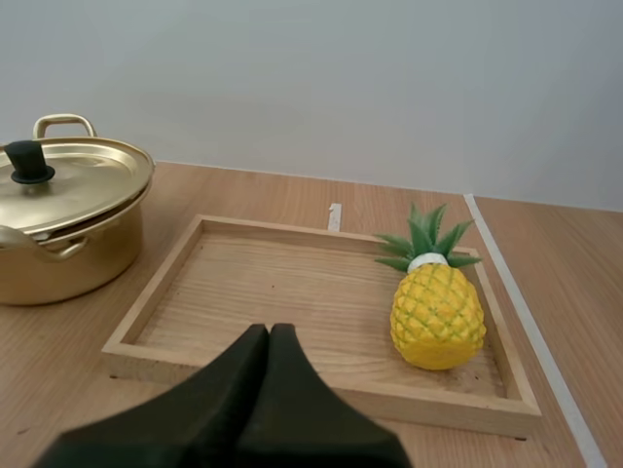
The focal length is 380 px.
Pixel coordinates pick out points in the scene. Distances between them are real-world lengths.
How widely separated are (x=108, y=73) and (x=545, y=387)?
1.731ft

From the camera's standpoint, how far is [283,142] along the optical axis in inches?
18.30

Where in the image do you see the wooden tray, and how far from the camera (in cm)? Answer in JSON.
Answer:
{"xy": [458, 402], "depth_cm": 21.6}

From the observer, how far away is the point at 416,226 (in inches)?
11.19

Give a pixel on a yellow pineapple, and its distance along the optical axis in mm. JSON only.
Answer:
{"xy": [437, 314], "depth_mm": 221}

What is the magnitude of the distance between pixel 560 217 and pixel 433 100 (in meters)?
0.209

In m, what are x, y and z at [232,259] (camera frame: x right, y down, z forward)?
(-0.071, 0.019, 0.329)

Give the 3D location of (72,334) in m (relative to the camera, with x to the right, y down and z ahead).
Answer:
(-0.171, 0.069, 0.264)

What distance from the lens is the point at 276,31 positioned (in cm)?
39.2

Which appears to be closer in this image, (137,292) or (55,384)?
(55,384)

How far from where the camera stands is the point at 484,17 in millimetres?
365

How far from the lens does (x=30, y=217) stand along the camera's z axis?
0.813 ft

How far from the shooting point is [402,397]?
217mm

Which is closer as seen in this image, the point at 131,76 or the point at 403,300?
the point at 403,300

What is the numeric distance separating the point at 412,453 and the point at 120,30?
1.578 feet

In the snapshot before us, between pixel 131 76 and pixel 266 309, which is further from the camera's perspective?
pixel 131 76

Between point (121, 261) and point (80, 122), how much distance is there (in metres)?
0.161

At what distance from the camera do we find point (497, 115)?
419mm

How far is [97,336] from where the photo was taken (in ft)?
0.866
